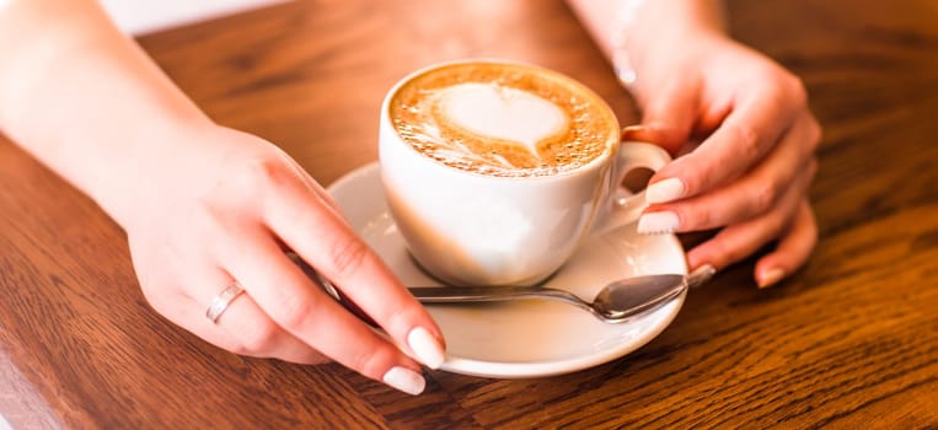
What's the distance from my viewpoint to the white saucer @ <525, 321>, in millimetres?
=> 581 millimetres
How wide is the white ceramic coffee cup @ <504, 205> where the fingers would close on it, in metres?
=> 0.089 metres
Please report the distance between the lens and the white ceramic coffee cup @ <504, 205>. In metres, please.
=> 0.552 metres
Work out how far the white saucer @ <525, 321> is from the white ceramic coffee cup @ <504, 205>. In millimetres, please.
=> 56 millimetres
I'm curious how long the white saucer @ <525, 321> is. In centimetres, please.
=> 14.6 centimetres
